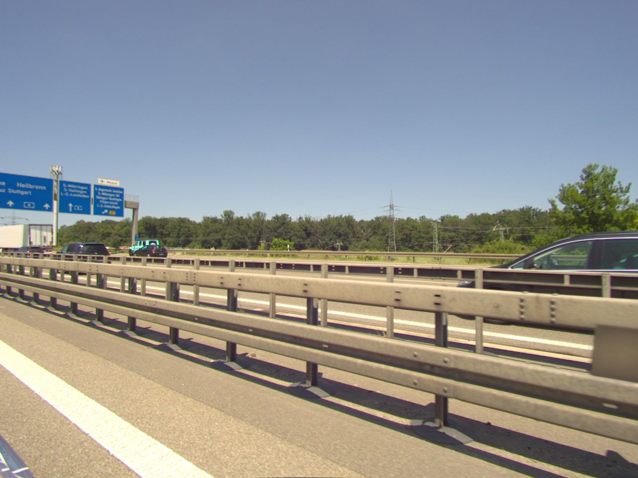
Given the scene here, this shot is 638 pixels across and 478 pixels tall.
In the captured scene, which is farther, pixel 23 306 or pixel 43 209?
pixel 43 209

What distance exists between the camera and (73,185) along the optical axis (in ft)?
169

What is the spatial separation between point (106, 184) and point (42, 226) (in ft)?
34.5

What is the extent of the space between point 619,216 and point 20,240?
62.0 meters

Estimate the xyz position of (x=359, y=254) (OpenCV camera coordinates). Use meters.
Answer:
(3.20, 1.22, 31.58)

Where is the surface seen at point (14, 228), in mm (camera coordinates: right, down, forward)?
(-40604, -1339, 51428)

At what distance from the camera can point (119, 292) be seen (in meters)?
13.1

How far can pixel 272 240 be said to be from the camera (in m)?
45.3

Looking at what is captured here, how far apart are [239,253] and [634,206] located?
31.9 metres

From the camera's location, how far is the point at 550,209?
1099 inches

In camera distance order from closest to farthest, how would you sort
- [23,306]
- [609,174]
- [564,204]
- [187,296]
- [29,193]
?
[23,306], [187,296], [609,174], [564,204], [29,193]

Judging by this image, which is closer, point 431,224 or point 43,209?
point 43,209

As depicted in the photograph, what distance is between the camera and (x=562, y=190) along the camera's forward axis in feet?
92.6

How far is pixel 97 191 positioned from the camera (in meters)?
53.9

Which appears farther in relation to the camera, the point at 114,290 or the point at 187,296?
the point at 114,290

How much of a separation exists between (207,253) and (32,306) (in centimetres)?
3489

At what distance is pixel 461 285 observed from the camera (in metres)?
2.98

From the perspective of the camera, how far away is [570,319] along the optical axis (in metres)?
2.47

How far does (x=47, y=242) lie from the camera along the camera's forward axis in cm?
4748

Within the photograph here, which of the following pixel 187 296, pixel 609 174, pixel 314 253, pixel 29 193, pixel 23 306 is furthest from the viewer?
pixel 29 193

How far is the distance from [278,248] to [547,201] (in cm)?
2590

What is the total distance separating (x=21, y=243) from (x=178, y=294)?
5016 cm

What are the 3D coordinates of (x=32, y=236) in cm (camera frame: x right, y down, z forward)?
(-3472, -30, 4689)
